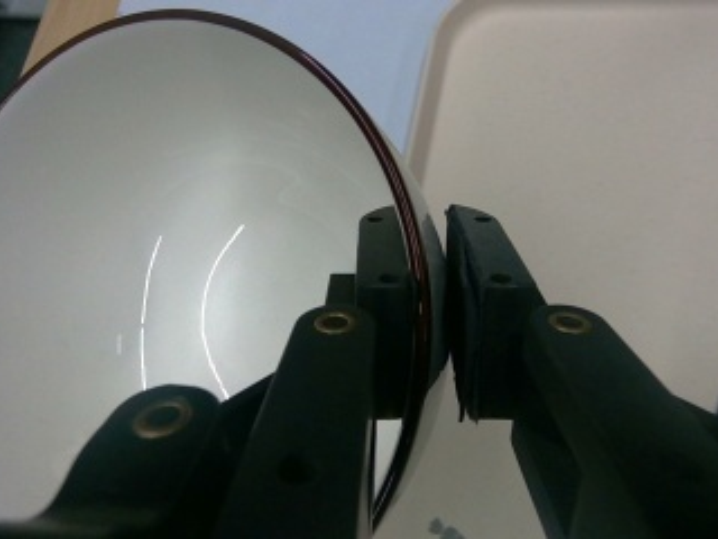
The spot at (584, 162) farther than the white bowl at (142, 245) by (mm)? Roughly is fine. That's about 41 mm.
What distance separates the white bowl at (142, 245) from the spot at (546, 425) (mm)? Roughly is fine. They're about 145 mm apart.
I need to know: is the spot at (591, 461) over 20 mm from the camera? yes
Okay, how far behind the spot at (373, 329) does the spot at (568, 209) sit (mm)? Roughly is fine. 135 mm behind.
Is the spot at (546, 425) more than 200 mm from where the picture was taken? no
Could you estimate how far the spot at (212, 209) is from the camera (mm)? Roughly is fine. Estimated at 161 mm.
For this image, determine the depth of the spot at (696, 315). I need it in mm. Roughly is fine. Its depth is about 183 mm.
